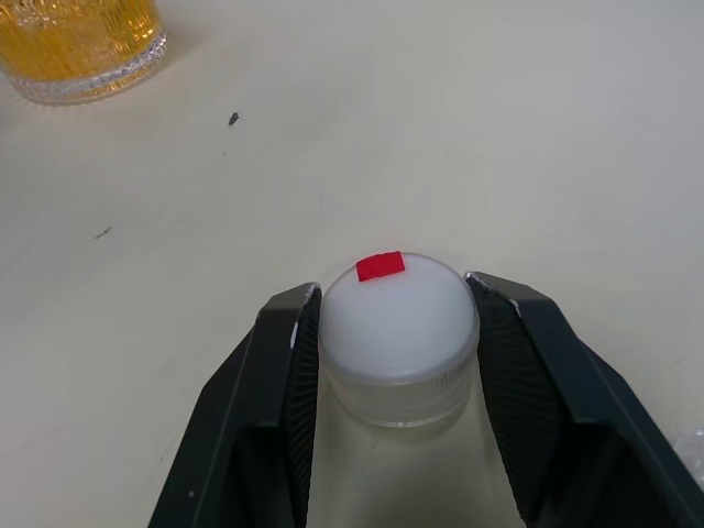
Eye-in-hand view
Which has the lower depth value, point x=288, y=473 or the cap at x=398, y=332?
Point x=288, y=473 is closest.

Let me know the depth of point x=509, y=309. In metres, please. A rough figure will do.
That's 0.08 m.

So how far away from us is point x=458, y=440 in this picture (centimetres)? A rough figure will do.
I'd estimate 9 cm.

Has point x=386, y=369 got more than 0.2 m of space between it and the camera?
No

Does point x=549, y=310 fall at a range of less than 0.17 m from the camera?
Yes

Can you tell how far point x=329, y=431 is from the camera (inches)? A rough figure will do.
Maybe 4 in.

